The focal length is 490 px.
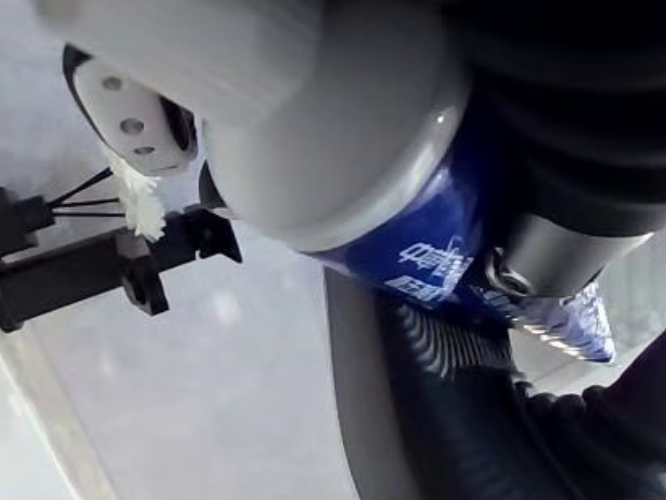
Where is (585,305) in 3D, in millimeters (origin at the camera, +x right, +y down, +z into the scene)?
(67, 14, 128)

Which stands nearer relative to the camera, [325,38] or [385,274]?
[325,38]

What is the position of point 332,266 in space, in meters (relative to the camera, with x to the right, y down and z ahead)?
(0.000, 0.003, 0.085)

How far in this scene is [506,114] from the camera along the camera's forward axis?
0.219 feet

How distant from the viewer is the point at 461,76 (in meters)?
0.063

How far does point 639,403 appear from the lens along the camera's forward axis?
0.163 metres

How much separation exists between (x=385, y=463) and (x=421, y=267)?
5.3 centimetres

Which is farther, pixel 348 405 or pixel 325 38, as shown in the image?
pixel 348 405

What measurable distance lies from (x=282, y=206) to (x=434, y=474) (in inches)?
2.98

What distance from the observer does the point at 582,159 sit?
67 mm

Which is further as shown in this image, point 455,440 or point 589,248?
point 455,440

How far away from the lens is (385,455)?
118 mm

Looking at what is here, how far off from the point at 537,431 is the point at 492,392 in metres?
0.023

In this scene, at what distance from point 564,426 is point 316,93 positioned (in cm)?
13.2

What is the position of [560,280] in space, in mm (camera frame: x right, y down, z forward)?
(47, 6, 99)

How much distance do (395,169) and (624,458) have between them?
0.440 ft

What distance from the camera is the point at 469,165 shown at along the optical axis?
0.076 meters

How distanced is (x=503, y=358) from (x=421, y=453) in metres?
0.033

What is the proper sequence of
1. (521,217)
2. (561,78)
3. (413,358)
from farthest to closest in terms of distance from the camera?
1. (413,358)
2. (521,217)
3. (561,78)

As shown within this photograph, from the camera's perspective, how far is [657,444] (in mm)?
153

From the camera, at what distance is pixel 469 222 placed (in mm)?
86

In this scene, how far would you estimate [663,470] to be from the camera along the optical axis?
0.491 ft

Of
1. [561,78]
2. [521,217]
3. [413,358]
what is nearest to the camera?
[561,78]
